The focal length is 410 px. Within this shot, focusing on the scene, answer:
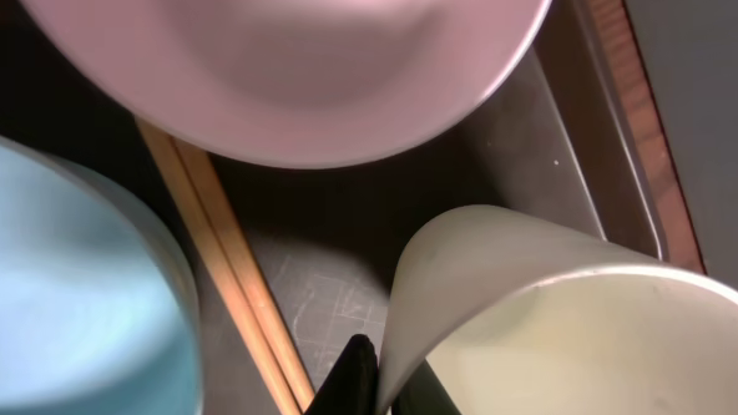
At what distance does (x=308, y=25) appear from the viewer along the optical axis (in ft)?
0.427

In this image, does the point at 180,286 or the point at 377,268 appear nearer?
the point at 180,286

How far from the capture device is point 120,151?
0.127 meters

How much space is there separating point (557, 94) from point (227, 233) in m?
0.128

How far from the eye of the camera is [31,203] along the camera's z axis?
12.6 cm

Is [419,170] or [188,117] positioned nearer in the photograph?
[188,117]

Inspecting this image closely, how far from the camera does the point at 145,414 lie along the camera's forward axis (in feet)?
0.424

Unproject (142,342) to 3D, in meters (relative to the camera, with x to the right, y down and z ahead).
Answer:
(-0.076, 0.046, 0.137)

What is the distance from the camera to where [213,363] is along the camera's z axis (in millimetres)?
145

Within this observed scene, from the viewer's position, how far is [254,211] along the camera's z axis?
13.8 cm

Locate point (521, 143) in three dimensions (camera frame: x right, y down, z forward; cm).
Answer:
(5.7, -2.4, 15.0)

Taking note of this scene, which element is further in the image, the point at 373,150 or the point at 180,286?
the point at 180,286

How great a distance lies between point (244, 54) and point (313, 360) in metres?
0.110

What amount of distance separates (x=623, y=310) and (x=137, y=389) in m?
0.153

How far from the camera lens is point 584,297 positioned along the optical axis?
0.397ft

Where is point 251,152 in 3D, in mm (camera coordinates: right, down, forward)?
(-25, -12, 88)

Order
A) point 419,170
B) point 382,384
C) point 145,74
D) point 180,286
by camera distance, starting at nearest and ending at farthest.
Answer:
point 382,384
point 145,74
point 180,286
point 419,170

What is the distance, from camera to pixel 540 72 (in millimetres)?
146

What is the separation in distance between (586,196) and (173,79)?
0.486 feet

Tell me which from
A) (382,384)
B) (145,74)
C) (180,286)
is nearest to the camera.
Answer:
(382,384)

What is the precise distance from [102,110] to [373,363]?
0.364 feet

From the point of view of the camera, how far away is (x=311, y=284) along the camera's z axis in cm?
14.6
